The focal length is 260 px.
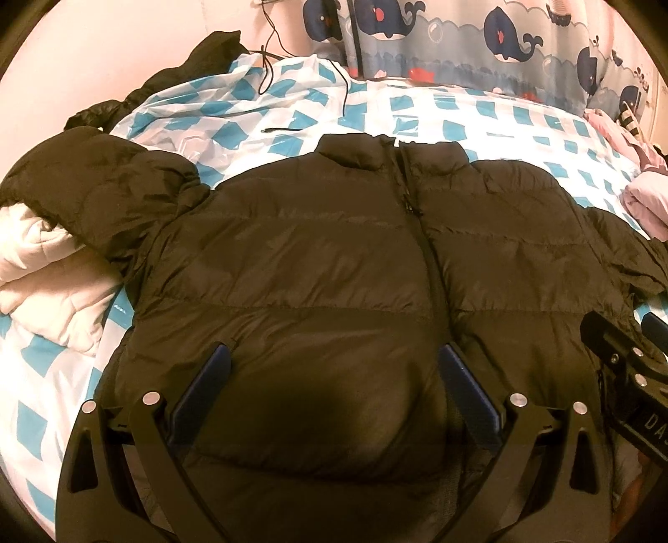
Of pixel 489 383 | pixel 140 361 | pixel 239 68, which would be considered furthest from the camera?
pixel 239 68

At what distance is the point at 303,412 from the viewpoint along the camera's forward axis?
0.386 feet

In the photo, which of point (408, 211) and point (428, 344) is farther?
point (408, 211)

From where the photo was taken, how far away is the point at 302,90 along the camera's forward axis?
471mm

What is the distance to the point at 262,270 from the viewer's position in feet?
0.613

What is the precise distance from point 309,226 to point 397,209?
0.362 feet

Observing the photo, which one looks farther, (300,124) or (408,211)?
(300,124)

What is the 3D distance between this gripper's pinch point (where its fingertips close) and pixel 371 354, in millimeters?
27

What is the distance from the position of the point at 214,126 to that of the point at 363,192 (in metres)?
0.304

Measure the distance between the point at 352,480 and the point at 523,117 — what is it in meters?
0.764

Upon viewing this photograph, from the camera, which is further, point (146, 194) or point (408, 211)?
point (408, 211)

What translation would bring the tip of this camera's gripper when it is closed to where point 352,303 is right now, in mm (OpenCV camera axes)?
(13, -13, 38)

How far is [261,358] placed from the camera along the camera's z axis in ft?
0.459

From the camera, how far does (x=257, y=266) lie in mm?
188

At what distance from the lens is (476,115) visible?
45.1 cm

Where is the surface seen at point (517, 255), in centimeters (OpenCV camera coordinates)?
(18.2, -1.5, 20.5)

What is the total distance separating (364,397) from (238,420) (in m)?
0.069

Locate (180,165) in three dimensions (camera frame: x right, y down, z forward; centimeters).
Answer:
(-17.6, -12.2, 24.1)

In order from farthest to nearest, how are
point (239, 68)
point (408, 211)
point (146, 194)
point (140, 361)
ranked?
point (239, 68) → point (408, 211) → point (146, 194) → point (140, 361)

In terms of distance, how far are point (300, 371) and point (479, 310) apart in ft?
0.424

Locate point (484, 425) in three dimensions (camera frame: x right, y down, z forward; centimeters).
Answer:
(5.0, 5.0, 6.2)

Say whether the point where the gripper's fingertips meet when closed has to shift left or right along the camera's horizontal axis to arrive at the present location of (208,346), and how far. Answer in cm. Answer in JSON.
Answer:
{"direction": "left", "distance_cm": 7.8}

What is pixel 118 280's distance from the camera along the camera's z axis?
0.718ft

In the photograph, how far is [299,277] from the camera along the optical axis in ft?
0.603

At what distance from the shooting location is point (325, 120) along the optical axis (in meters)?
0.488

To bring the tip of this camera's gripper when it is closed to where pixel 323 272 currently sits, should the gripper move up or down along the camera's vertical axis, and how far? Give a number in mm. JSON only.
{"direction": "up", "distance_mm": 33}

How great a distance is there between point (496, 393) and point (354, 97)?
2.200ft
